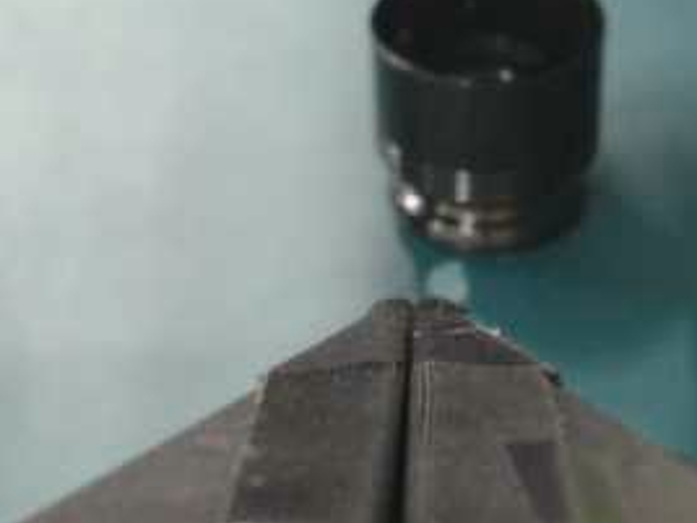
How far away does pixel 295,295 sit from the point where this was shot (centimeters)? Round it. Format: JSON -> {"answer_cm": 51}
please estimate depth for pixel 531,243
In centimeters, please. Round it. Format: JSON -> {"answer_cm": 51}
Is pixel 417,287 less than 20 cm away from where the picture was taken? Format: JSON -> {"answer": false}
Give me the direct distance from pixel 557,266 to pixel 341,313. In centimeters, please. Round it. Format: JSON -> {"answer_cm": 7}
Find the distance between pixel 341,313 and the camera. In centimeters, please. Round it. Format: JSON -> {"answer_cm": 50}
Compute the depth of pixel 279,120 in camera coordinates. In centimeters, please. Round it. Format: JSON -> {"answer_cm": 58}
